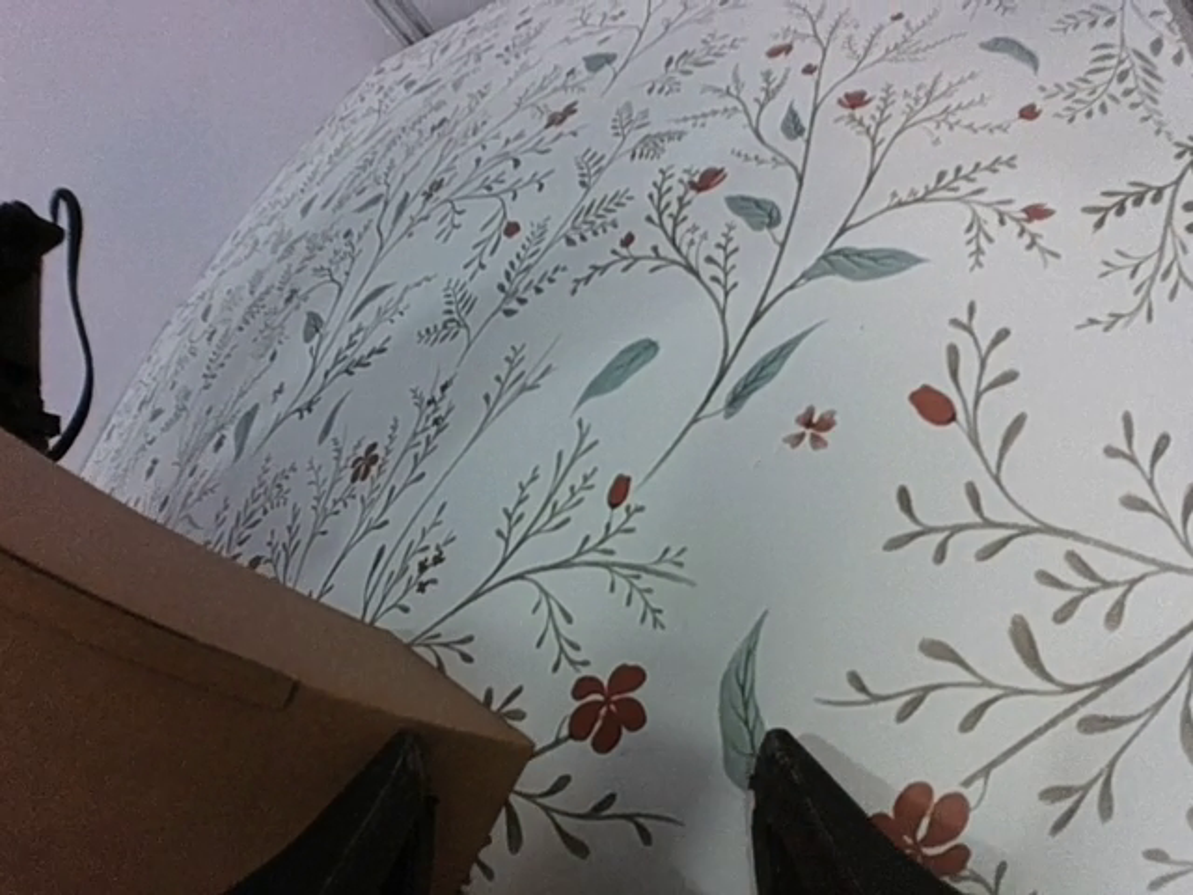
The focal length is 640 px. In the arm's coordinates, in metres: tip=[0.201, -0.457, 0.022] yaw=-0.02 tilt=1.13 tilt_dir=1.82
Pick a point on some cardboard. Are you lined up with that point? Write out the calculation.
Cardboard: pixel (189, 707)
Going straight down, the gripper lands at: (643, 774)
Gap right in the picture ~ -0.030 m
Gap up in the picture ~ -0.002 m
Picture right, in the arm's axes = (cos(yaw), sin(yaw)) = (cos(-0.02), sin(-0.02)) = (1.000, -0.020)
Picture up, in the arm's axes = (-sin(yaw), cos(yaw)) = (0.020, 1.000)
Move = gap right * picture right + gap up * picture up = -0.030 * (1.000, -0.020) + (-0.002) * (0.020, 1.000) = (-0.030, -0.001) m
New position = tip + move = (0.201, -0.457) + (-0.030, -0.001) = (0.171, -0.458) m
Distance to move = sqrt((-0.030)**2 + (-0.001)**2) = 0.030 m
Lined up (within 0.02 m)? 0.030 >= 0.02, so no
